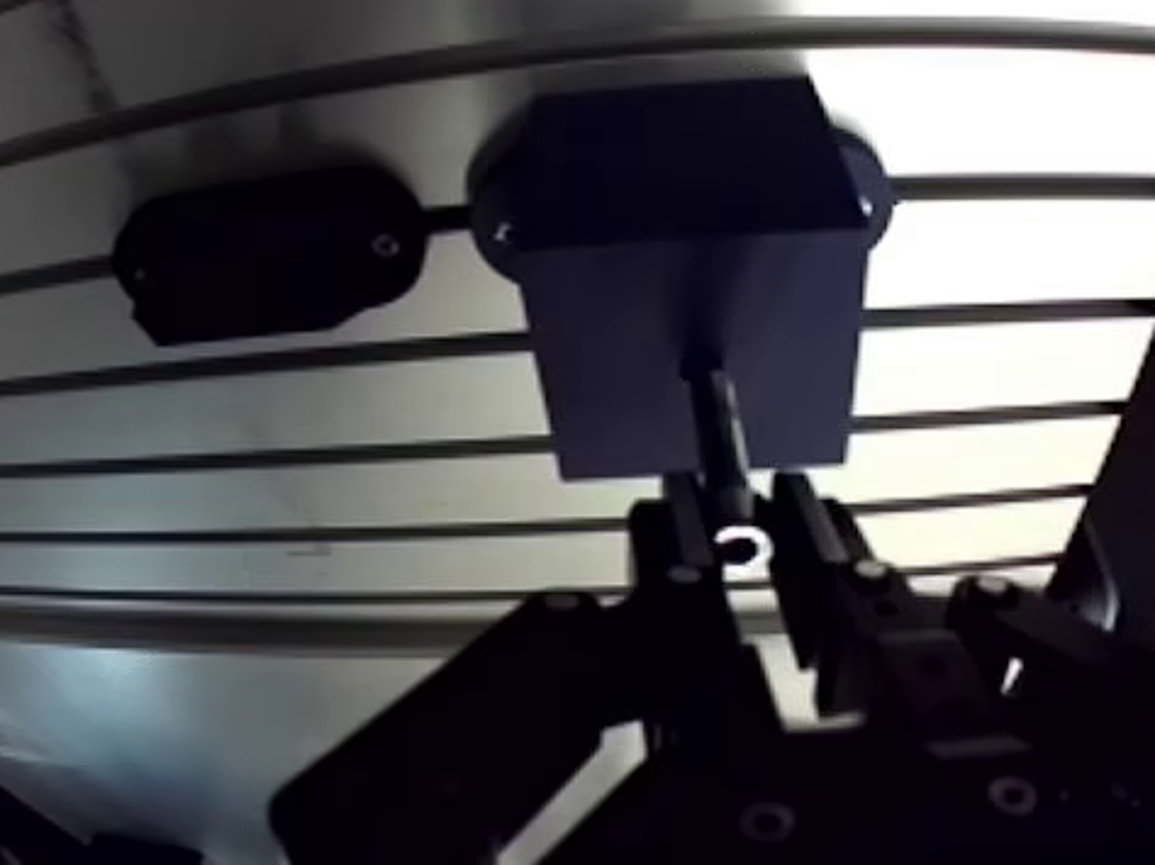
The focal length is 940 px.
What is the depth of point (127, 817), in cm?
70.4
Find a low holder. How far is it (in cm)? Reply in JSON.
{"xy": [266, 254], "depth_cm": 26.0}
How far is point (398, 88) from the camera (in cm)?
23.9
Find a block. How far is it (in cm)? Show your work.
Position in the image: (688, 266)
Edge pixels: (521, 287), (866, 267)
Size in the image = √((866 − 521)² + (287 − 267)²) = 346 px
True size ≈ 7.4 cm
Depth = focal length × true size ÷ size in the image = 940 × 7.4 ÷ 346 = 20.1 cm
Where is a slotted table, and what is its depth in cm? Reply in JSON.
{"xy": [152, 473], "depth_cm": 36.4}
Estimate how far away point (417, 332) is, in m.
0.302
